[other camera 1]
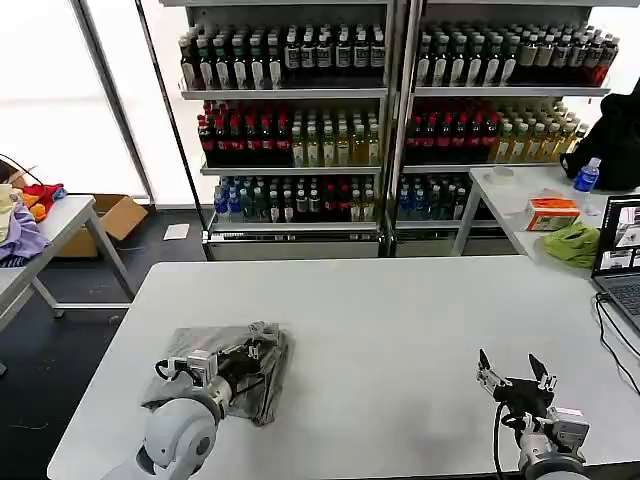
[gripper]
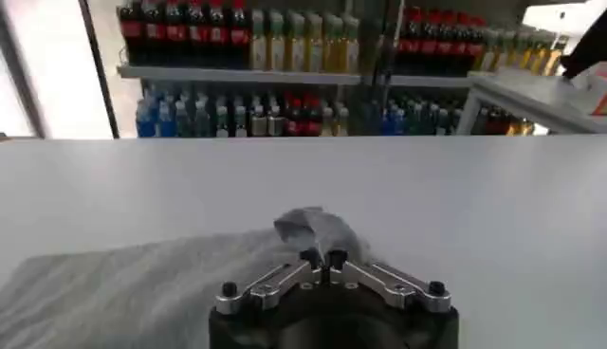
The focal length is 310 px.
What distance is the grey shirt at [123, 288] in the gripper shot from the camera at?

~0.24m

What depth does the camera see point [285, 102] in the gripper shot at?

~1.31m

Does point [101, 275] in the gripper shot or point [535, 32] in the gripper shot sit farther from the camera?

point [535, 32] in the gripper shot

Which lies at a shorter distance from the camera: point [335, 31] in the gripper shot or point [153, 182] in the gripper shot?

point [153, 182] in the gripper shot

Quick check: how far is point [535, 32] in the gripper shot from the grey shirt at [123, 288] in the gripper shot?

~1.82m

